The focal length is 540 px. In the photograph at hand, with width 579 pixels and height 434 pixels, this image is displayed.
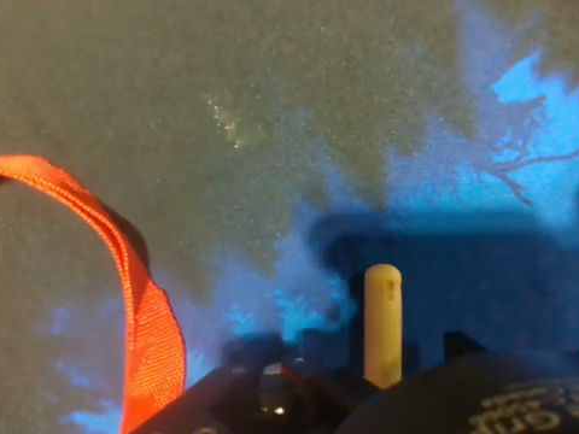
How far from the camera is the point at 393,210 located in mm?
225

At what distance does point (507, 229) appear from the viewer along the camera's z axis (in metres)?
0.23

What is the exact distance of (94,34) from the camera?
217 millimetres

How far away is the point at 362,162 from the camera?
0.732 ft

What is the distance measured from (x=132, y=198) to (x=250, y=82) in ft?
0.22

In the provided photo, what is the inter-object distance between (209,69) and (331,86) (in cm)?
4.9

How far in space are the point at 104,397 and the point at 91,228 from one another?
0.07 metres

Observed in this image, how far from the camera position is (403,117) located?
223mm

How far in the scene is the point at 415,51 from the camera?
0.22 meters

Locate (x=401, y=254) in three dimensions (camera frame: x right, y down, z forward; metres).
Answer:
(0.046, 0.016, 0.226)

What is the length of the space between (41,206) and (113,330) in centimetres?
5.8

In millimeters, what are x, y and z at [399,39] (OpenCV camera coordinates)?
(45, -72, 222)

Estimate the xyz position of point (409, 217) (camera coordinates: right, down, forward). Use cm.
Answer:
(5.0, 0.0, 22.5)

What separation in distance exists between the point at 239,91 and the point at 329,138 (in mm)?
41

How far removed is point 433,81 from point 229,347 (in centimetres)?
13.8

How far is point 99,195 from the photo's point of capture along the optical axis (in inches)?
8.65

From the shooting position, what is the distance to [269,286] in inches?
8.84

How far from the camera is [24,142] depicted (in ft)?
0.71
